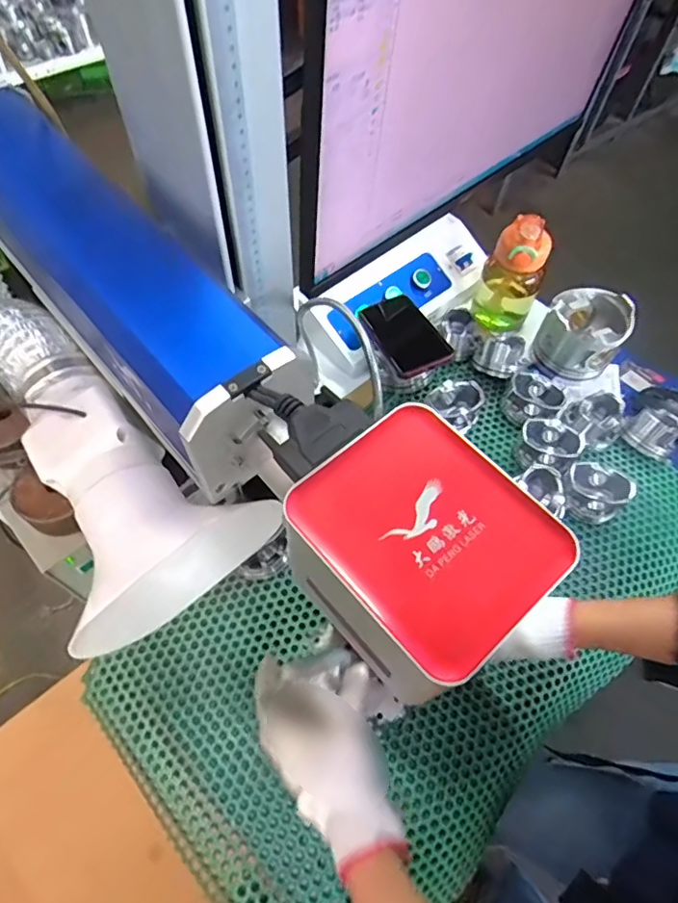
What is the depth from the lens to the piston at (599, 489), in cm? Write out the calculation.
Opposite edges: (564, 492), (636, 492)
Physical size across the view ≈ 8.9 cm
Size in pixels = 636 − 564 = 72 px
Focal length ≈ 540 px
Depth = focal length × physical size ÷ size in pixels = 540 × 8.9 ÷ 72 = 66.8 cm
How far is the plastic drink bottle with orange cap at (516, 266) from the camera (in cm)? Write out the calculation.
Opposite edges: (534, 213), (490, 334)
Physical size across the view ≈ 19.4 cm
Size in pixels = √((534 − 490)² + (334 − 213)²) = 129 px
Depth = focal length × physical size ÷ size in pixels = 540 × 19.4 ÷ 129 = 81.2 cm
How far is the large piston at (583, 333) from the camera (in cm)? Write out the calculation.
Opposite edges: (536, 333), (632, 332)
Physical size across the view ≈ 14.0 cm
Size in pixels = √((632 − 536)² + (333 − 332)²) = 96 px
Depth = focal length × physical size ÷ size in pixels = 540 × 14.0 ÷ 96 = 78.8 cm
